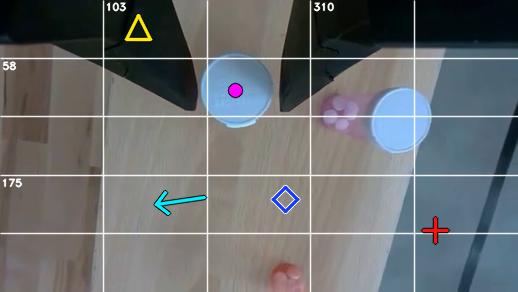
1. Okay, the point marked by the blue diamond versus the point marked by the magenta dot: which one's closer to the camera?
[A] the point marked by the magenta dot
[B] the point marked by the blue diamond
A
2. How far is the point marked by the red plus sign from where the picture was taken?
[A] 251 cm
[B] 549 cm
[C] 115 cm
C
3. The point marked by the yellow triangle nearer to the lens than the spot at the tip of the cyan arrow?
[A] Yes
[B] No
A
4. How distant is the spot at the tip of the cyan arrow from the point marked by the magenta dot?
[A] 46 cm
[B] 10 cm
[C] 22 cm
B
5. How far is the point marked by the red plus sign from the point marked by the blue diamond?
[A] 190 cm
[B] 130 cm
B
